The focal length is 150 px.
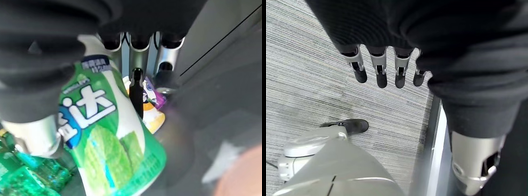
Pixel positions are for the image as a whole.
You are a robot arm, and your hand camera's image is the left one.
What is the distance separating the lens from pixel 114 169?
75 millimetres

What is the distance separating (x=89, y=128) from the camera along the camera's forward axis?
3.09 inches

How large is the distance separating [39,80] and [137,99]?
0.294ft

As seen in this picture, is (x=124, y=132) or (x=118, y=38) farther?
(x=118, y=38)

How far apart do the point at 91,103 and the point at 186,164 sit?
11.4cm

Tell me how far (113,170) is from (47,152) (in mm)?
36

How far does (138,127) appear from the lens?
0.08 m

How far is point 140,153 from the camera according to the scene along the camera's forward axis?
79mm

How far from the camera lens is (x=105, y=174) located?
0.244 feet

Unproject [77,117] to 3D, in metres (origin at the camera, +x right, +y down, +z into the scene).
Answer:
(-0.029, 0.011, 0.079)

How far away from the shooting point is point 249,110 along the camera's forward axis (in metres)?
0.13

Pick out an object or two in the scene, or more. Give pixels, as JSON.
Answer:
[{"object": "green-and-white canister", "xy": [110, 150]}, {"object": "orange bottle", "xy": [151, 118]}]

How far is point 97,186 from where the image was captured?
0.07 m

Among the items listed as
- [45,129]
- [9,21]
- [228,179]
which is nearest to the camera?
[9,21]

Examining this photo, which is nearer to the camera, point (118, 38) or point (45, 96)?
point (45, 96)

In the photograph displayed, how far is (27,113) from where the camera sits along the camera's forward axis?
0.196 ft

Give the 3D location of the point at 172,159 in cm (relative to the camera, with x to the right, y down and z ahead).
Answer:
(4.6, 6.9, 16.5)
